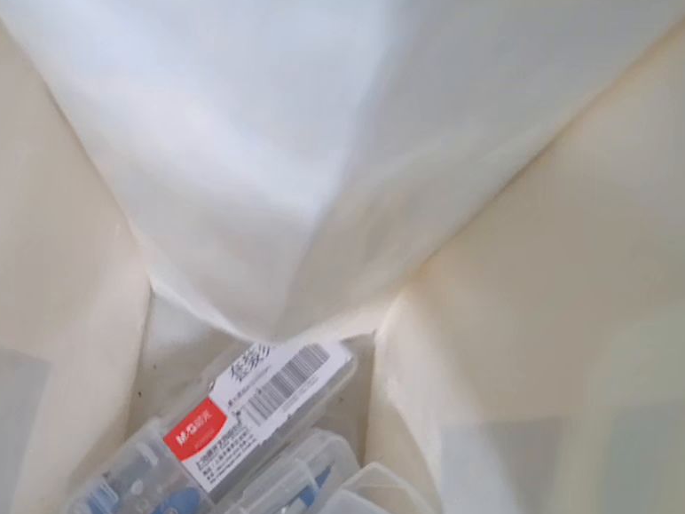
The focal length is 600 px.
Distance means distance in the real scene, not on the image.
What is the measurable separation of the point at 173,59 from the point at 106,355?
0.180m

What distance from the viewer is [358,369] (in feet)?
0.841

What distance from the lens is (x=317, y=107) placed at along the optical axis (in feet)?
0.214

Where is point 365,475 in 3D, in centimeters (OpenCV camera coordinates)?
(0.8, 8.3, 23.8)

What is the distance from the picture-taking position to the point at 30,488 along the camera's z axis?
0.185m

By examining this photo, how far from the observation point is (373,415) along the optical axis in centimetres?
25.2

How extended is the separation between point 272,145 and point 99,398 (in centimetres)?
18.1

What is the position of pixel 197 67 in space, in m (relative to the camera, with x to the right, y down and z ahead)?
(-0.016, -0.019, 0.068)

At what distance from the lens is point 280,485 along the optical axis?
0.205m

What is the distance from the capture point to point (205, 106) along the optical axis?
0.076 meters

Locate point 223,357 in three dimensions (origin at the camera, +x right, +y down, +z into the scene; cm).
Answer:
(-5.0, 3.9, 24.2)

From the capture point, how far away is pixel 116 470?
20.6cm

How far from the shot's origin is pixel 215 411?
0.221 meters

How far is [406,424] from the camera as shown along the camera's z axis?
0.225 m
